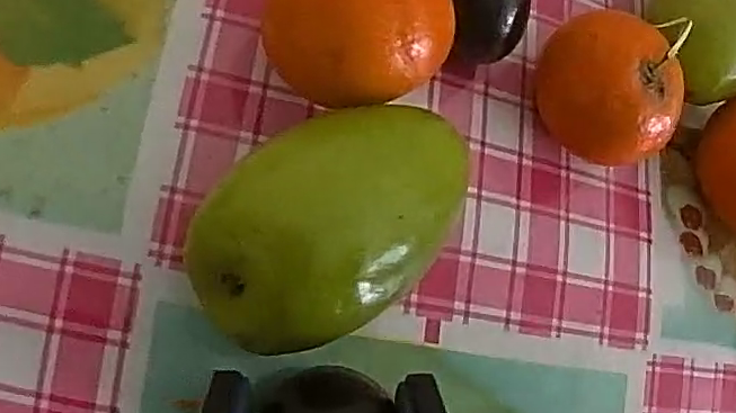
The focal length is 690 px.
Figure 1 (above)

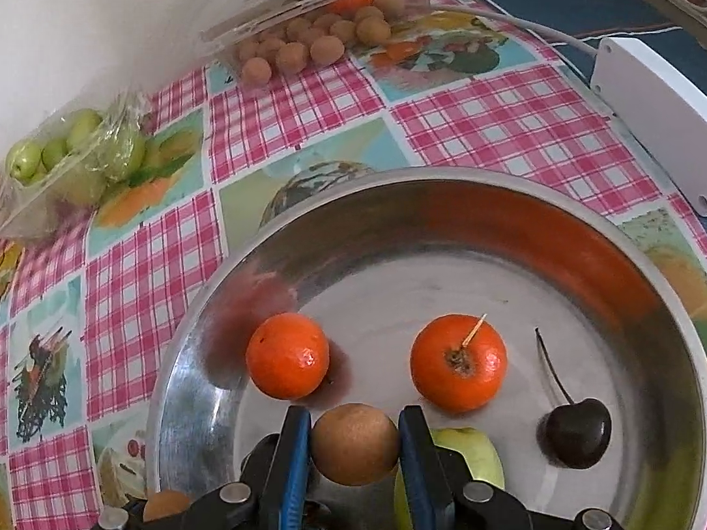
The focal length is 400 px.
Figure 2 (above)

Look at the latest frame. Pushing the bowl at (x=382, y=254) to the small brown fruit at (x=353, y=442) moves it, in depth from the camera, closer
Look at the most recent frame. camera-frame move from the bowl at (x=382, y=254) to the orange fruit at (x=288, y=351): 4.0 centimetres left, 4.3 centimetres down and 3.0 centimetres back
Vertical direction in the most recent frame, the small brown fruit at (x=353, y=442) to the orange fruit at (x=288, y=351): up.
